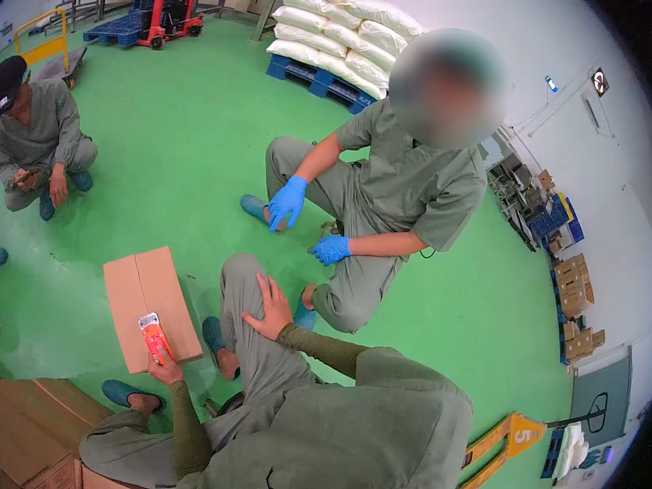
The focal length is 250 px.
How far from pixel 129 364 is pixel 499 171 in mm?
4641

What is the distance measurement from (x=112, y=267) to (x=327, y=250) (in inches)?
28.74

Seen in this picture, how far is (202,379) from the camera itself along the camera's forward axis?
808 mm

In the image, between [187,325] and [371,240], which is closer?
[187,325]

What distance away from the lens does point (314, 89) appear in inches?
76.81

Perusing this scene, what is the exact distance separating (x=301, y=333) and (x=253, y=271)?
200 millimetres

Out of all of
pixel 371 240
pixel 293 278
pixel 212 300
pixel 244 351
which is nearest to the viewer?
pixel 244 351

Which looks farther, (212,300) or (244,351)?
(212,300)

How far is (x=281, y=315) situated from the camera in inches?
23.11

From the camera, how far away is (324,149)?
2.645ft

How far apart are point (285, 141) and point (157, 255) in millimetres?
571

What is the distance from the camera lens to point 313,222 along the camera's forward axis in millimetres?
1560

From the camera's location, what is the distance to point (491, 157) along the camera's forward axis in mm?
2585

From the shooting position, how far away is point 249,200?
1.211 meters

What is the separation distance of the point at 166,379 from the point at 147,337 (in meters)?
0.119

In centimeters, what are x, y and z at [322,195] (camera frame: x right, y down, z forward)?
(-1.2, -18.4, 93.2)

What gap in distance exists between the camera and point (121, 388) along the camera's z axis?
56.5cm

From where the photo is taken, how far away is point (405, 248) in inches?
31.51

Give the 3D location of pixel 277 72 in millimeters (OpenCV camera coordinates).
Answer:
(-363, -1497, 1775)

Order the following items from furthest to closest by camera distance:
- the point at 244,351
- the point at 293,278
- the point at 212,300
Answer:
the point at 293,278 → the point at 212,300 → the point at 244,351

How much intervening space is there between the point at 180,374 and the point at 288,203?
0.595 m

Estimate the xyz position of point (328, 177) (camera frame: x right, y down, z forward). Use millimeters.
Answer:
(12, -250, 918)

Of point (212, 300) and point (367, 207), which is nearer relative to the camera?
point (367, 207)
